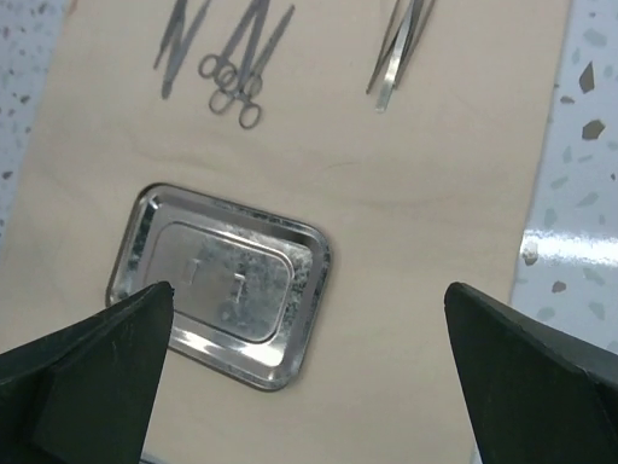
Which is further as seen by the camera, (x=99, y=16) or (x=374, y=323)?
(x=99, y=16)

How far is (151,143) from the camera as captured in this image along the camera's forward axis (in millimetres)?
552

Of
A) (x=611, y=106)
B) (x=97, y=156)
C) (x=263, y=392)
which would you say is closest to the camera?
(x=611, y=106)

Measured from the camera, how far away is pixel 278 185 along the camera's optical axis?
48.2cm

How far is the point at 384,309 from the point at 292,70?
26.2 centimetres

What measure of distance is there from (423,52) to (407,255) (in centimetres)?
19.2

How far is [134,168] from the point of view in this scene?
1.822ft

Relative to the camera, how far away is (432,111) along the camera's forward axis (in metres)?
0.435

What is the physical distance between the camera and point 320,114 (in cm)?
47.6

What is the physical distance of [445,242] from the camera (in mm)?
414

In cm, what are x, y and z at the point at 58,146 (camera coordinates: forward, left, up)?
(60.9, 32.2, 10.9)

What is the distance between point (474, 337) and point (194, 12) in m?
0.548

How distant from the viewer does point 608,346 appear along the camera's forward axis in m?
0.360

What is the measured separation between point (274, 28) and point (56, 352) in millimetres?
487

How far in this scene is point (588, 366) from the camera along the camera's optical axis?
0.264ft

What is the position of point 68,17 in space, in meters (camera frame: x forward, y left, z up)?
(0.640, 0.325, 0.289)

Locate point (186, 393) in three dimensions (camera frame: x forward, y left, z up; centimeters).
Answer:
(48.6, 12.6, -16.6)

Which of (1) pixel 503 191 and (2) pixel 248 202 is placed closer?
(1) pixel 503 191

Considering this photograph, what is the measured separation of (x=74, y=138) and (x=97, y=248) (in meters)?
0.151

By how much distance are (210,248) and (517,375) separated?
1.403 feet

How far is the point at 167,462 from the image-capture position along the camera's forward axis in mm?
483

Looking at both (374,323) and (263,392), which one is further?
(263,392)

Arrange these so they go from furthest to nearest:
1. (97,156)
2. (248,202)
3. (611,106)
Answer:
(97,156) > (248,202) > (611,106)
